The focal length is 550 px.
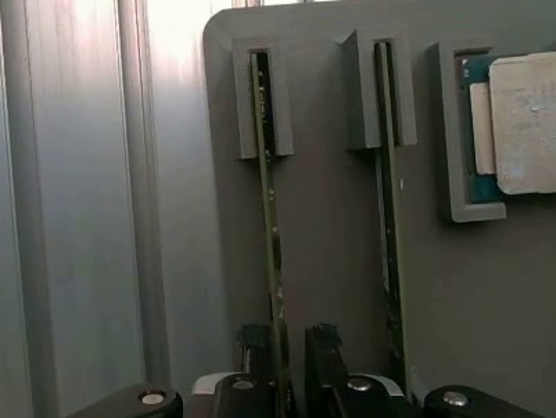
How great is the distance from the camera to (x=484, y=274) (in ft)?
0.62

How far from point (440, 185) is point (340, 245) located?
0.04 metres

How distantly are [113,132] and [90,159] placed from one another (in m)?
0.01

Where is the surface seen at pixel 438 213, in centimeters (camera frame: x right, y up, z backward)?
(5.3, -0.1, -18.5)

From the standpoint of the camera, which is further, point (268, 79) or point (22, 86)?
point (22, 86)

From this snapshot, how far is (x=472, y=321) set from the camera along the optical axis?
19.0 centimetres

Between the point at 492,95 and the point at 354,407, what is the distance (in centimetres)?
11.1

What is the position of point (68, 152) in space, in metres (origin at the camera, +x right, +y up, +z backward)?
(-0.072, 0.019, -0.183)

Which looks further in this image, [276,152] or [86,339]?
[86,339]

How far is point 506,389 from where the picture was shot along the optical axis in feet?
0.63

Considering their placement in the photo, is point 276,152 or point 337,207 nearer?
point 276,152

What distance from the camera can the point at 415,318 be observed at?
188mm

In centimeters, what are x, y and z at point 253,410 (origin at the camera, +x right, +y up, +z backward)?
(-0.5, -3.6, -10.0)

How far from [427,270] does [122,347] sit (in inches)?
4.21

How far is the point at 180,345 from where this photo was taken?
18.9 centimetres

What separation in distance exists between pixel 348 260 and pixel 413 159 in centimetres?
4.0

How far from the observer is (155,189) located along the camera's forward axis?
18.5 centimetres

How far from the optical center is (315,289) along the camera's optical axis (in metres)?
0.18

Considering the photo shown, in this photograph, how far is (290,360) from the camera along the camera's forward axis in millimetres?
183

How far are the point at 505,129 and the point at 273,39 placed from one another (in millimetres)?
77

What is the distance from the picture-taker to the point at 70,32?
18.0cm
